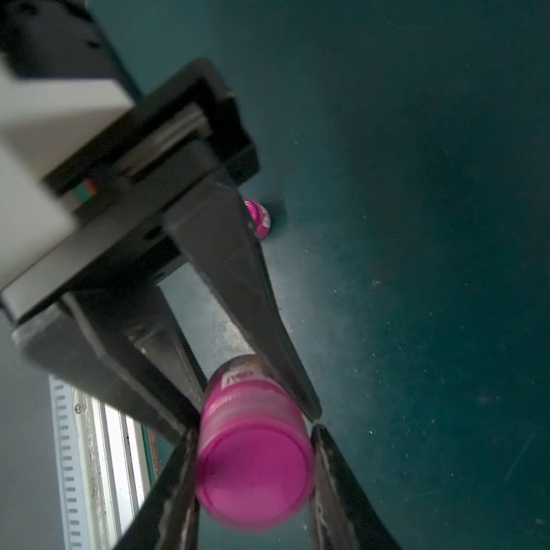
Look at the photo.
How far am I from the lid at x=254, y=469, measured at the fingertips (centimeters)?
Looks like 1.5 centimeters.
